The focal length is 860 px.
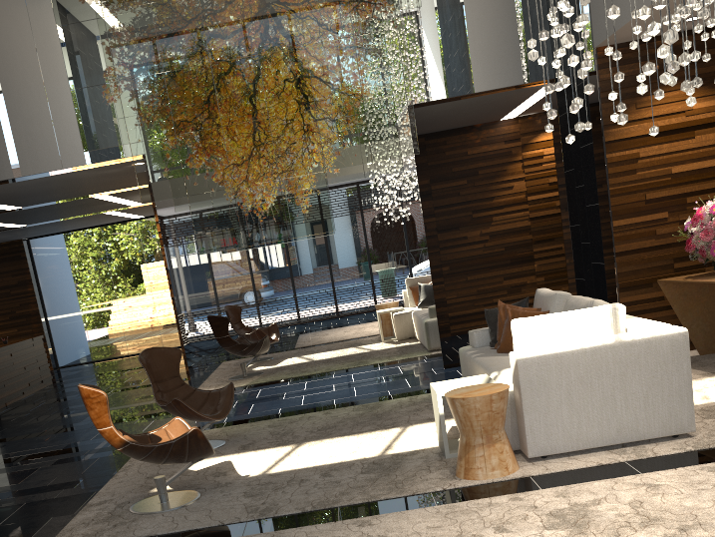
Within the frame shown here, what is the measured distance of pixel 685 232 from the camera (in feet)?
27.0

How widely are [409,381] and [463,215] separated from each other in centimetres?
396

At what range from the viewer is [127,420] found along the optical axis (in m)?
9.58

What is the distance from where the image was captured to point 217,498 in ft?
18.2

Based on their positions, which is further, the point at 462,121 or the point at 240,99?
the point at 462,121

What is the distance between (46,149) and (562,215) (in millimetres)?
5603

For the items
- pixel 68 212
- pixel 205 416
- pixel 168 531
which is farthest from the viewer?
pixel 68 212

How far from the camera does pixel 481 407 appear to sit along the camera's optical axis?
506cm

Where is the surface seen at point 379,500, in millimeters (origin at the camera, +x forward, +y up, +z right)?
(4986, -1367, 137)

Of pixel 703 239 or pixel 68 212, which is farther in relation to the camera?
pixel 68 212

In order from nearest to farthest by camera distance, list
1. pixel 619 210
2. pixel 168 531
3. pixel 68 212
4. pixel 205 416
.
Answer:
pixel 168 531 → pixel 205 416 → pixel 619 210 → pixel 68 212

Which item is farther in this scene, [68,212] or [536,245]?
[68,212]

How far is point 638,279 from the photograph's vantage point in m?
8.21

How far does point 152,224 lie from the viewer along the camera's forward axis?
1851cm

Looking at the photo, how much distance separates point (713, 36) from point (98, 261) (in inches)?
636

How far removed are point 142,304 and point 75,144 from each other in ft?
31.1

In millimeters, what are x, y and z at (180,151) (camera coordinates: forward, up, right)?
(8531, 1095, -1694)

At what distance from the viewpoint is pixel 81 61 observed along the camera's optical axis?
849 cm

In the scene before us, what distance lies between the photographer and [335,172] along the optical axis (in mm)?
9501

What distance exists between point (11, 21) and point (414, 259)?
484 centimetres

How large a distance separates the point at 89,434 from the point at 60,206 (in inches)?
200

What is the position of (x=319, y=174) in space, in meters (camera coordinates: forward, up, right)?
(8.58, 0.88, -0.37)

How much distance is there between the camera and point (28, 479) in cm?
718
